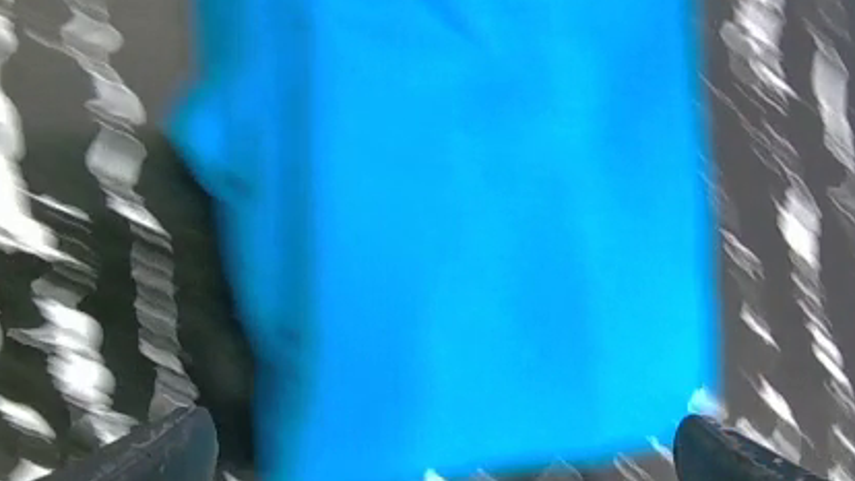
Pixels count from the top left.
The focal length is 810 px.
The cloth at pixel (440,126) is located 116mm from the end effector's fingertips.
